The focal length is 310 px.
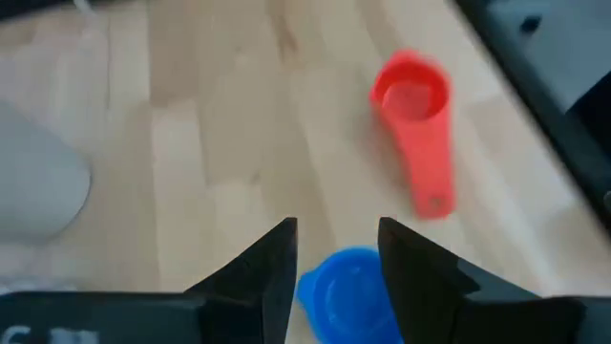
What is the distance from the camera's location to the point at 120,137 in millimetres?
314

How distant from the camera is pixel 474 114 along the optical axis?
10.80 inches

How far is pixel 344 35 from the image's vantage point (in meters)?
0.334

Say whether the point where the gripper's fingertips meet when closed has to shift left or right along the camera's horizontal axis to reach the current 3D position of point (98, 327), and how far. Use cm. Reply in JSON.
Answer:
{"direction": "left", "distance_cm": 3.5}

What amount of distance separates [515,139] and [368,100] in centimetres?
12.9

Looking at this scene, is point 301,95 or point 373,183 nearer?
point 373,183

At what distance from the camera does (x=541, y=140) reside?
0.255m

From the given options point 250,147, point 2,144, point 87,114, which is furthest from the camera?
point 87,114

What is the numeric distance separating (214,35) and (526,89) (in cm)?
32.6

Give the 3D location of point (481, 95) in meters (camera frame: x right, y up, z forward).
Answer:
(0.159, 0.074, 0.281)

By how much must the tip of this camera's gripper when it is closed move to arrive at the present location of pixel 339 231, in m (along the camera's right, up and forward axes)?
(0.015, -0.026, 0.139)

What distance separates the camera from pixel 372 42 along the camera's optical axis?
0.326 m

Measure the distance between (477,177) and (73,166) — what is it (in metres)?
0.342

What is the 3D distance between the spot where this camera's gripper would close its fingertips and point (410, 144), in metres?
0.157

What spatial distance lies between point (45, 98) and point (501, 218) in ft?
1.562

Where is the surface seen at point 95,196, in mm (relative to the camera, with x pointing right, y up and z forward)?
(-200, -19, 288)

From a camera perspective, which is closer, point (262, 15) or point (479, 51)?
point (479, 51)

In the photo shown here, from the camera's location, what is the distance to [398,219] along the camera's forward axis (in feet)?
0.810

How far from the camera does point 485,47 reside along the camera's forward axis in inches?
11.97

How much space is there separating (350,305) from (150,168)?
21.9cm

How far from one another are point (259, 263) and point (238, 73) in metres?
0.296

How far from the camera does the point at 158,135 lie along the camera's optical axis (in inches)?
12.14

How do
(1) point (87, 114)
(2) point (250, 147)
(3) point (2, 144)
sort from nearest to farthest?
(3) point (2, 144)
(2) point (250, 147)
(1) point (87, 114)

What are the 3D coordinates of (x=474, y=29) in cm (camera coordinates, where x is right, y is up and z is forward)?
(17.1, 15.1, 31.5)

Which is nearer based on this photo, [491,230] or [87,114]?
[491,230]

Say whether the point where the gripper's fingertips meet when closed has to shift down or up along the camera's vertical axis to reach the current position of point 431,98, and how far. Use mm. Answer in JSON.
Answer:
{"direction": "up", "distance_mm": 83}

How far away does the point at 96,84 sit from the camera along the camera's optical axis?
34.9 cm
